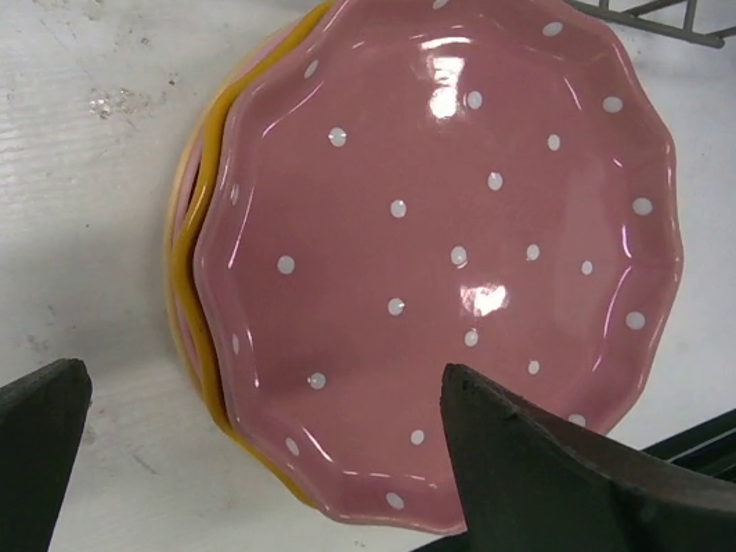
- At what distance from the camera does point (291, 246) appear?
[1] 339 millimetres [2] 198 millimetres
- 2
- Quick one: depth of point (49, 296)?
[1] 200 millimetres [2] 92 millimetres
- 1
- How far does point (224, 67) sit from point (443, 519)?
[1] 20 millimetres [2] 90 millimetres [3] 42 millimetres [4] 190 millimetres
- 4
